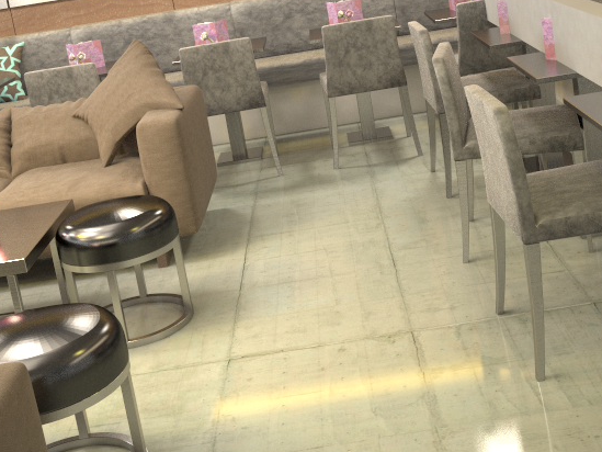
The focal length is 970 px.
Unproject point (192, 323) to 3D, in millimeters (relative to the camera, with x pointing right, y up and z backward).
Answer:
(-381, -335, -3498)

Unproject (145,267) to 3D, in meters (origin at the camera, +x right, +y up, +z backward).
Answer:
(-0.65, -0.17, -4.15)

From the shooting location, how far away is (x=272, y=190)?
494cm

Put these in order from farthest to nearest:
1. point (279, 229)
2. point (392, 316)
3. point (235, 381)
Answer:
point (279, 229) → point (392, 316) → point (235, 381)

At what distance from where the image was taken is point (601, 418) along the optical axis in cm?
249

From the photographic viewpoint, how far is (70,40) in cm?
623

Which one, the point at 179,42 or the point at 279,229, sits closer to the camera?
the point at 279,229

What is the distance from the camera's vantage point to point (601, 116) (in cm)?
268

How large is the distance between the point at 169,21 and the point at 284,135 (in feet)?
3.50

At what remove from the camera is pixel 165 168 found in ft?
12.9

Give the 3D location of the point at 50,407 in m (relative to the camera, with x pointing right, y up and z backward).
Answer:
(-0.58, -0.41, -2.34)

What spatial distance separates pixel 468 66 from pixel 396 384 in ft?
8.47

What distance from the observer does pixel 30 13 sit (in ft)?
20.8

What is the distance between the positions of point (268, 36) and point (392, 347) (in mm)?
3567

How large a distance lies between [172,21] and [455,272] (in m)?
3.34

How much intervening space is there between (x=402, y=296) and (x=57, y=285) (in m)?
1.53

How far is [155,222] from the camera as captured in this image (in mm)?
3334

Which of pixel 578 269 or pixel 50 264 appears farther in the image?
pixel 50 264

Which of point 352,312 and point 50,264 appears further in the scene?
point 50,264

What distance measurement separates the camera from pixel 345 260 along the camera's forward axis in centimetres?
383

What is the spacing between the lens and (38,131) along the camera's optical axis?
14.4ft

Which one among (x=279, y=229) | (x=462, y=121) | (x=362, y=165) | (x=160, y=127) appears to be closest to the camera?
(x=462, y=121)

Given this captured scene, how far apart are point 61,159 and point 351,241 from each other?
1389 mm
